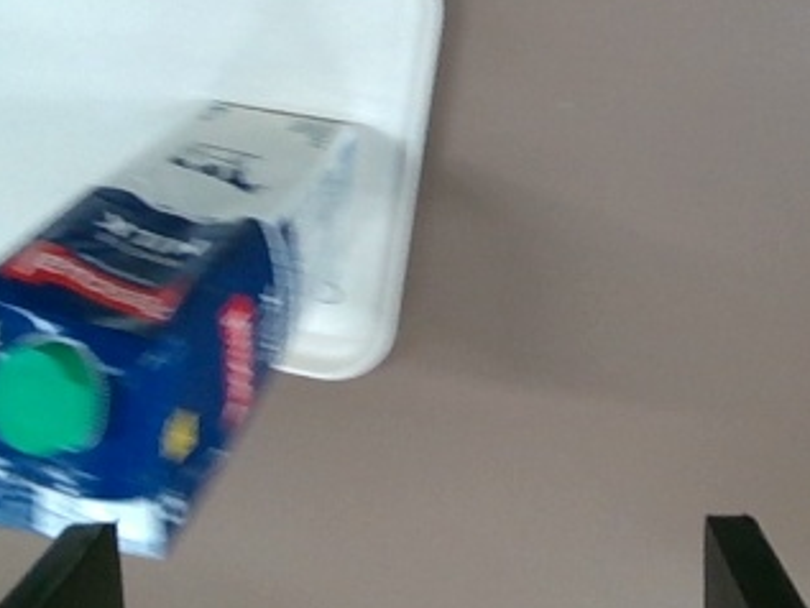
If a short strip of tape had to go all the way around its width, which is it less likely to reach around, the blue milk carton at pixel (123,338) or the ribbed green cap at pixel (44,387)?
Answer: The blue milk carton.
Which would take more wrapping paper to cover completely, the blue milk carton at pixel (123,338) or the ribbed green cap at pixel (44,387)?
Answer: The blue milk carton.
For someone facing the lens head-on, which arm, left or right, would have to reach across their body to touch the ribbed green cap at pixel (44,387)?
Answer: Left.
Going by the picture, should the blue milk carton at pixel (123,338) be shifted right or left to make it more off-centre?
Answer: Left.
